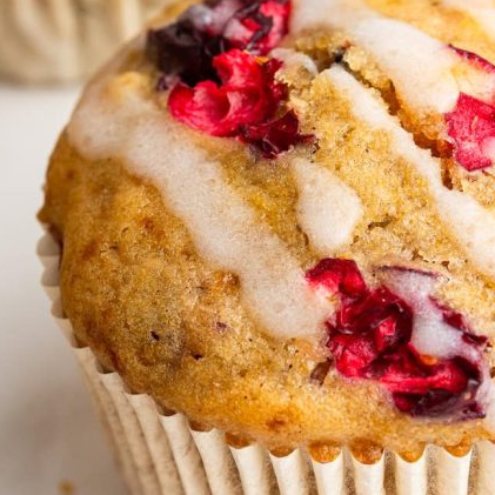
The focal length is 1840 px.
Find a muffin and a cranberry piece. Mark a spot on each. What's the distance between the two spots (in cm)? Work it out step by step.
Muffin: pixel (387, 229), depth ≈ 18.3 cm
Cranberry piece: pixel (392, 346), depth ≈ 17.7 cm
Difference in the image plane ≈ 1.1 cm
Depth difference = 18.3 - 17.7 = 0.6 cm
Straight-line distance = √(difference in the image plane² + depth difference²) = √(1.1² + 0.6²) = 1.3 cm
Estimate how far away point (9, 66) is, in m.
0.269
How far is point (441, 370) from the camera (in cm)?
17.6
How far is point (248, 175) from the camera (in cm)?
18.7
